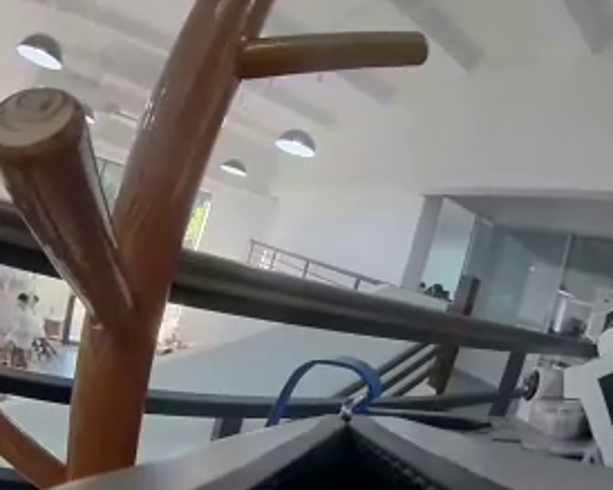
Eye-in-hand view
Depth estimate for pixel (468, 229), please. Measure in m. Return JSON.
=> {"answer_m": 4.465}
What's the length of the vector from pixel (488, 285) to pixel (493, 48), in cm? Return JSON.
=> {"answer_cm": 324.6}
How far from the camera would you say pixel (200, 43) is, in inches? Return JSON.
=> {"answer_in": 5.0}
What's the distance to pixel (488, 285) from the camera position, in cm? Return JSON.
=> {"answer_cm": 453.2}
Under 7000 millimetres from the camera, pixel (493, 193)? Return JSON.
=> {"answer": true}
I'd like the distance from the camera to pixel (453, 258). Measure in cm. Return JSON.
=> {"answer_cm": 449.9}
